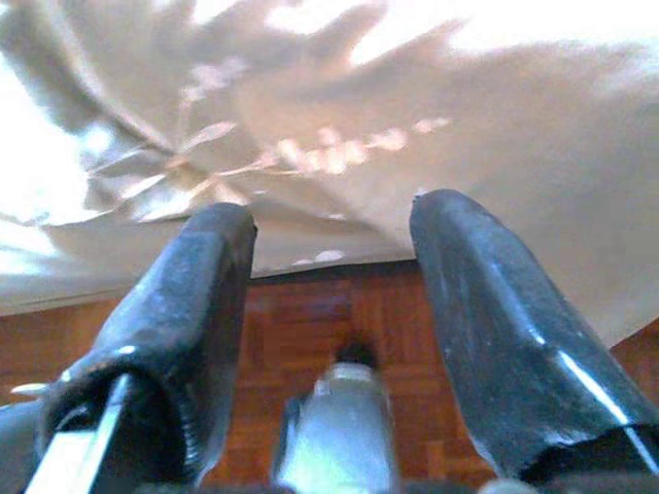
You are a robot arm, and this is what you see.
Q: Please identify which of the hanging sheet at (340, 124) and pixel (594, 126) is nearest the camera.
A: pixel (594, 126)
Q: how far away is pixel (368, 60) from the camera in this shot
I need it in mm. Leave out the unit.
A: 153
Q: Does pixel (429, 61) fall at a range of less than 300 mm from the camera?
A: yes
Q: Report the depth value at pixel (226, 237). I need it in mm. Leave out the unit.
A: 73
Q: Estimate how far from the lens pixel (418, 185) is. I need it in mm. Leave out the unit.
A: 193
